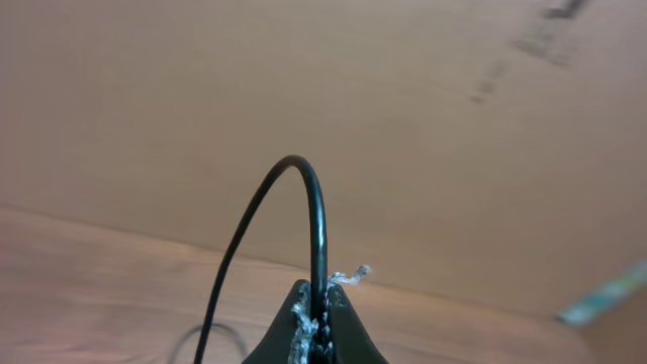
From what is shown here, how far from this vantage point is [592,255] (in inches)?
32.02

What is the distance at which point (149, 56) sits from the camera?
513 millimetres

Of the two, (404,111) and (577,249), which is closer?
(404,111)

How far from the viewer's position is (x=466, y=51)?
0.520m

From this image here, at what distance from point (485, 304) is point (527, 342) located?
13.0 cm

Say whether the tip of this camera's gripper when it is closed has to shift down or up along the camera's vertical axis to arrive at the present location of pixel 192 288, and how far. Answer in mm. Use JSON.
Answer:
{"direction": "down", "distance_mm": 185}

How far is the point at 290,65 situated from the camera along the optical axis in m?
0.527

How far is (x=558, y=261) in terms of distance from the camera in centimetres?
82.4

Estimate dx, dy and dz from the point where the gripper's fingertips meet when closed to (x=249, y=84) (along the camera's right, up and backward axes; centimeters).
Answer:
(-12.4, 19.7, -44.8)

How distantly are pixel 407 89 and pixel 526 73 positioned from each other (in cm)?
19.7

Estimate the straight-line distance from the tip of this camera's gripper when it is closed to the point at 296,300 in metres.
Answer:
0.018

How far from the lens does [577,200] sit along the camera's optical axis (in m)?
0.708

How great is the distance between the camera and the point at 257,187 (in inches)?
26.28

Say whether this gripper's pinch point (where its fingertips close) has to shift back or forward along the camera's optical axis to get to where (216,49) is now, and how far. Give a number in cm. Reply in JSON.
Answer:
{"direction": "forward", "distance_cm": 41.5}

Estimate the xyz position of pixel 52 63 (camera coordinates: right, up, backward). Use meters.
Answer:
(-0.434, 0.191, -0.517)

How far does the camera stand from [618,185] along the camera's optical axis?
68.5 centimetres

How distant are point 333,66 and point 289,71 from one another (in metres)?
0.071

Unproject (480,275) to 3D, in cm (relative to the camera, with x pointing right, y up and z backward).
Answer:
(40.7, -24.1, -85.1)

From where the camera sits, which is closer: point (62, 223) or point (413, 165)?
point (413, 165)

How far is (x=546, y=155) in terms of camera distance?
639 millimetres

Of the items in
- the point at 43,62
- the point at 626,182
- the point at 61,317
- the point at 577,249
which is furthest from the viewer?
the point at 577,249

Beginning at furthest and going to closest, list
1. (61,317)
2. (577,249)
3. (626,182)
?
1. (577,249)
2. (626,182)
3. (61,317)

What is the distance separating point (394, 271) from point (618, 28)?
0.631 m

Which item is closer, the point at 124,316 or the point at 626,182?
the point at 124,316

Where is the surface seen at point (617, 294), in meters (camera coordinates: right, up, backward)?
(0.817, -0.312, -0.907)

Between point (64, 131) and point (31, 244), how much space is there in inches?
9.44

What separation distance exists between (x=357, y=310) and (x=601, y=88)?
2.122 ft
